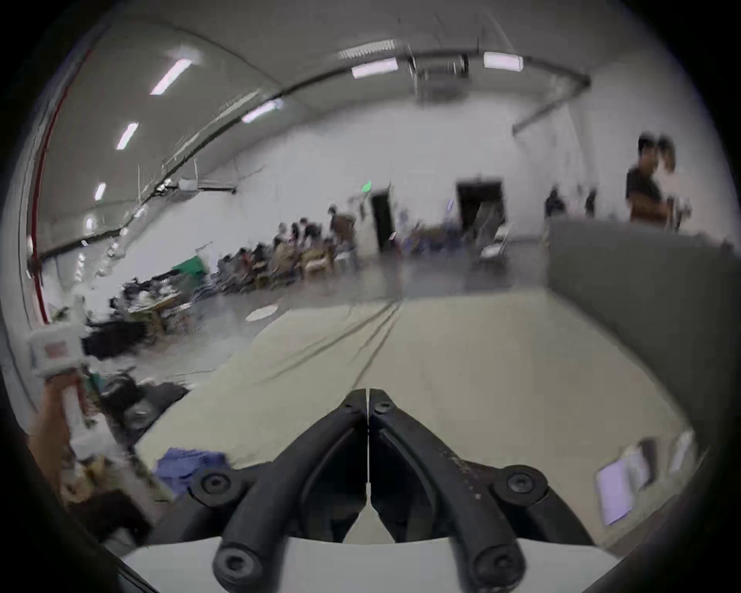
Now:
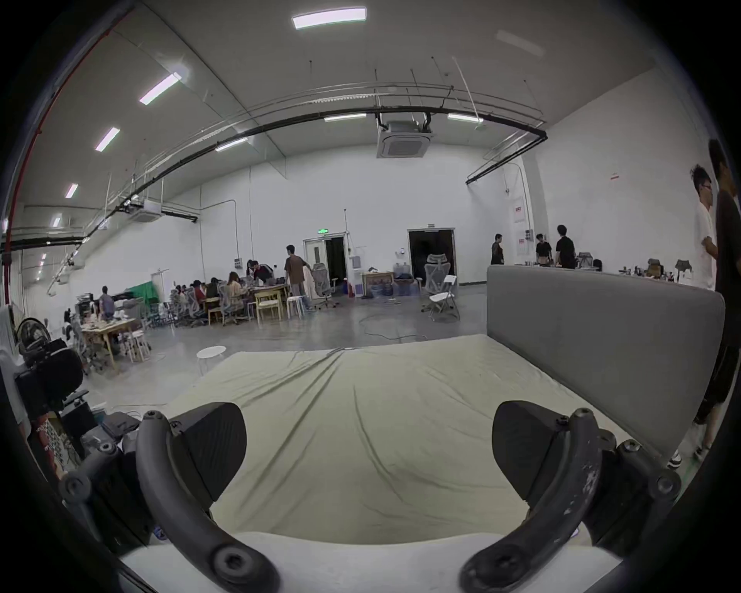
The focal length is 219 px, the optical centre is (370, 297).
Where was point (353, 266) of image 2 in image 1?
[400, 221]
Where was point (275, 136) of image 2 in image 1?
[304, 97]
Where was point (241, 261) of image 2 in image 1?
[285, 225]
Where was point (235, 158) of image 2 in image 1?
[267, 124]
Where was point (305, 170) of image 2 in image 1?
[340, 128]
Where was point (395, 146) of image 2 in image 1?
[435, 92]
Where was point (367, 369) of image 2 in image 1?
[428, 320]
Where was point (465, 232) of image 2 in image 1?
[515, 182]
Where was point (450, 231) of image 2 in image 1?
[500, 181]
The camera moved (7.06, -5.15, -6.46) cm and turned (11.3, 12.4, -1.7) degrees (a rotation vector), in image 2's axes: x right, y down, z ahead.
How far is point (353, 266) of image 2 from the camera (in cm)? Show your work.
Same point in image 1: (400, 221)
Lens distortion: small
Without the rotation = (400, 221) rotated by (-11.3, -12.4, 1.7) degrees = (353, 268)
Disparity in y = 268 − 266 = 2 px, too small to triangulate
Depth by eye ≈ 718.6 cm
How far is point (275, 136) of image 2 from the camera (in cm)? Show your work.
Same point in image 1: (304, 97)
Lens distortion: too large to triangulate
Depth by eye ≈ 512.8 cm
